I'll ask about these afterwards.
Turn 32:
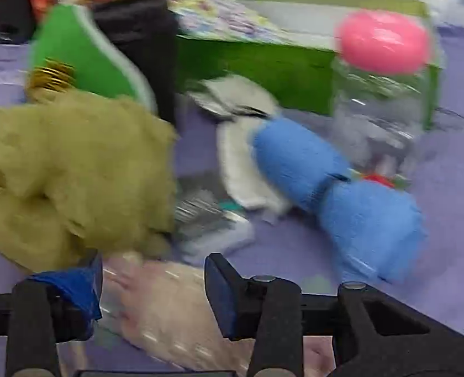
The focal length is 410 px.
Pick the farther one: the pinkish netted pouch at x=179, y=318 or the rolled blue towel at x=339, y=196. It would be the rolled blue towel.
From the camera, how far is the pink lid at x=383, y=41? The depth is 23.4 centimeters.
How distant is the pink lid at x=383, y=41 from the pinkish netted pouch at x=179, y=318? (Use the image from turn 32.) About 19.8 centimeters, straight-line.
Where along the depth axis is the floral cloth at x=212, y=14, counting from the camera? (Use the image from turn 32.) Depth: 45.1 centimeters.
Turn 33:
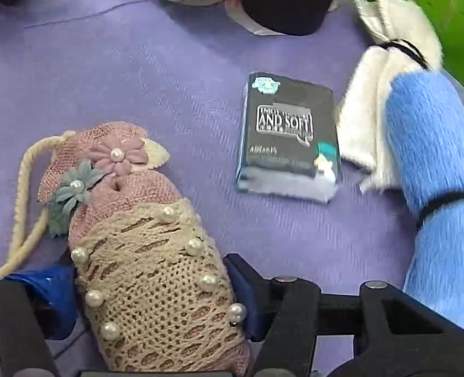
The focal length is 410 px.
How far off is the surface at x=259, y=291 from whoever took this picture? Maybe 10.2 centimeters.
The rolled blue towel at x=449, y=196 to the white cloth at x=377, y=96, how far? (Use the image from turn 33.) ~8.0 centimeters
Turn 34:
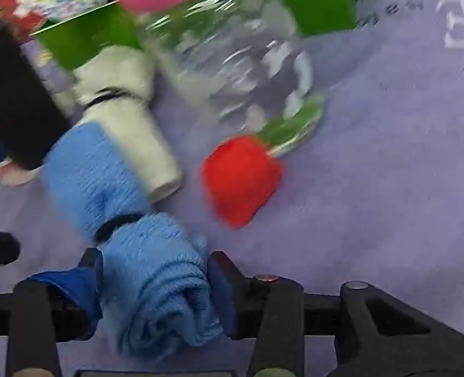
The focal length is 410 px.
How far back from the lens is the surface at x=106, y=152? The camera is 19.6 centimeters from the surface at x=106, y=152.
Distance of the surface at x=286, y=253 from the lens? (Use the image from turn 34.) Roughly 18.0 centimeters.
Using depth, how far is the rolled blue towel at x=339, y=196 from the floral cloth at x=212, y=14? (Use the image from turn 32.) Around 31.0 centimeters.
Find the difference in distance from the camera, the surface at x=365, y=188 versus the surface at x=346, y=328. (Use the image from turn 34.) My estimate is 10.1 centimeters.
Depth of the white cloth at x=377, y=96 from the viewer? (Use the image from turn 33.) I'd say 22.3 centimeters.
